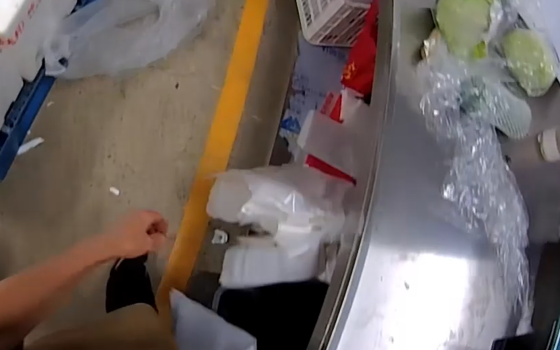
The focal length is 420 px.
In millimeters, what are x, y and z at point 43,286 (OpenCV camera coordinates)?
(-250, 135, 397)

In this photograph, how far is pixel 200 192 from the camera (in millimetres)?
1337

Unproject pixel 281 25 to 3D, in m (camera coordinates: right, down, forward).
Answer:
(0.023, -0.564, 1.537)

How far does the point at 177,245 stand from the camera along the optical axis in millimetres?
1313

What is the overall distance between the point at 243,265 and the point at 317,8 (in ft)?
2.793

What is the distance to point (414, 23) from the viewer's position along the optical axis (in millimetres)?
733

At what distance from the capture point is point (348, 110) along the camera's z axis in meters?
1.364

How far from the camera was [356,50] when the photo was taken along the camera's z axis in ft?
4.288

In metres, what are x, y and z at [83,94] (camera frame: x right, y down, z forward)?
(-0.658, -0.269, 1.269)

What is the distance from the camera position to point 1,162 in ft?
3.350

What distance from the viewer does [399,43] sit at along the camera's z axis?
27.89 inches

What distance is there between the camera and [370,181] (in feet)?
2.132

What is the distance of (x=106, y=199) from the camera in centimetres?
124.2
